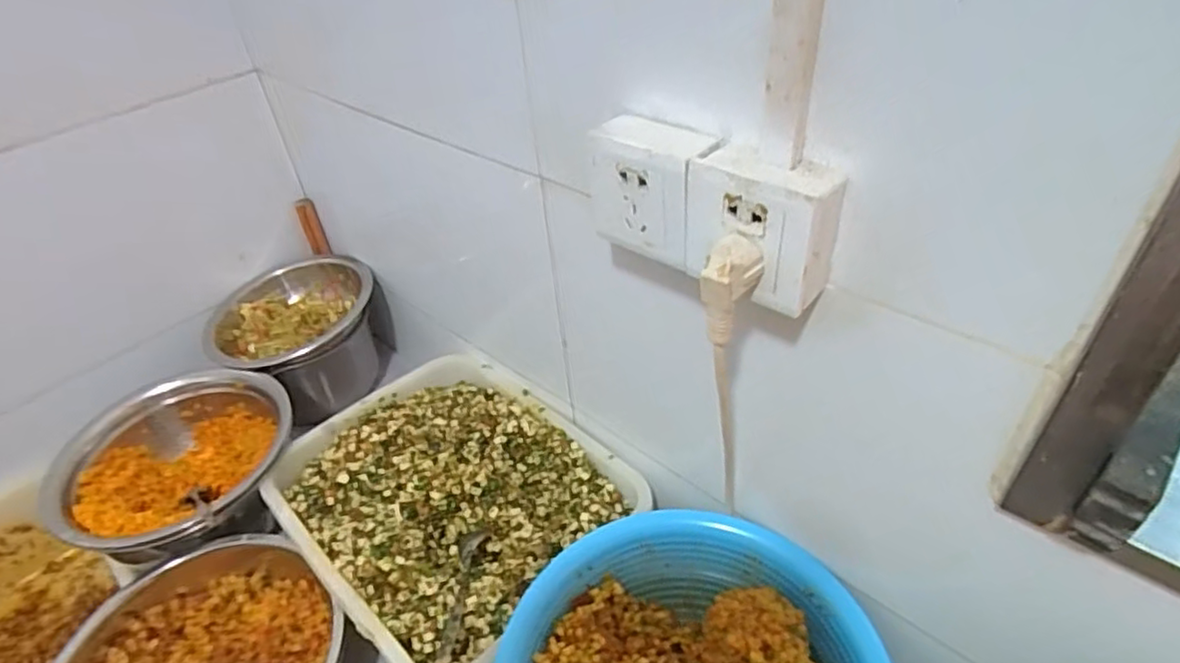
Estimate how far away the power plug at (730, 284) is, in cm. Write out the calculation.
Edges: (756, 243), (709, 340)
Physical size ≈ 6.8 cm
Apparent size = √((756 - 709)² + (340 - 243)²) = 108 px
Focal length ≈ 640 px
Distance = focal length · physical size / apparent size = 640 · 6.8 / 108 = 40.3 cm
